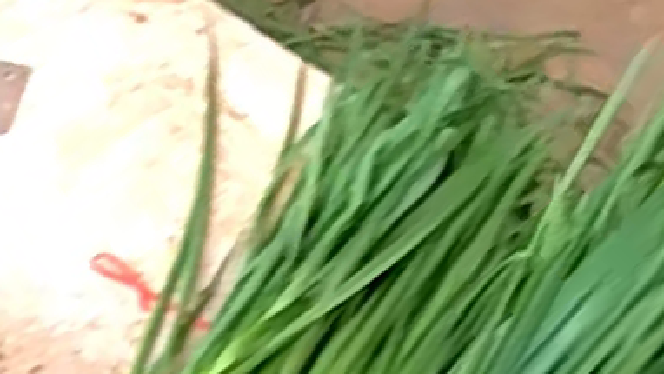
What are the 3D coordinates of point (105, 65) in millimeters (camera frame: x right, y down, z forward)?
(-169, -91, 780)

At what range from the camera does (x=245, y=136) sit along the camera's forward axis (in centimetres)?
76.7

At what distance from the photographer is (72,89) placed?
0.761m

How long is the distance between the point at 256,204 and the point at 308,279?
3.45 inches

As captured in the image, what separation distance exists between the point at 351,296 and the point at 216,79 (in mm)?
225

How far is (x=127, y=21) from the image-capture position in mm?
815

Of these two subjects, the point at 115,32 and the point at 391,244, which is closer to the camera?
the point at 391,244

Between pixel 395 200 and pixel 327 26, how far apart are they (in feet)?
1.974

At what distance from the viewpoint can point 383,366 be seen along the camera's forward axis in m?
0.647

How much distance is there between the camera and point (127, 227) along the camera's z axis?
70.1 cm

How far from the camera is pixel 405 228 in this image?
686 millimetres

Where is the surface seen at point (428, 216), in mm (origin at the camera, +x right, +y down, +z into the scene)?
(61, 19, 697)

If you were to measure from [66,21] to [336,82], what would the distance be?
0.212 m

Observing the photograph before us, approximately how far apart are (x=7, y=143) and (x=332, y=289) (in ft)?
0.848

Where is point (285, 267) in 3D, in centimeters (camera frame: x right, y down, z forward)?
(-3.0, 5.0, 67.7)

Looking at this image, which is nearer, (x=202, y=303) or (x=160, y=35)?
(x=202, y=303)

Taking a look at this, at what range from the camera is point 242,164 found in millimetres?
748

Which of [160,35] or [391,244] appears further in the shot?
[160,35]

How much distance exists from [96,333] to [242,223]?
12.5cm

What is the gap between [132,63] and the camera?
78.9cm

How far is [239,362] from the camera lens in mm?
606
